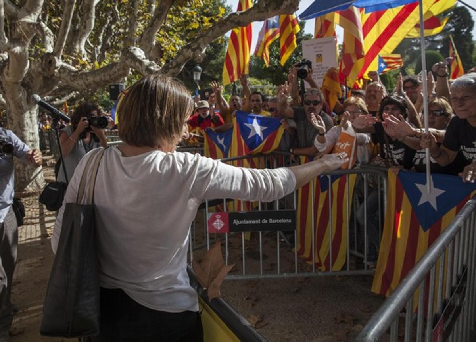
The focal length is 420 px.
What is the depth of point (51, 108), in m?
3.484
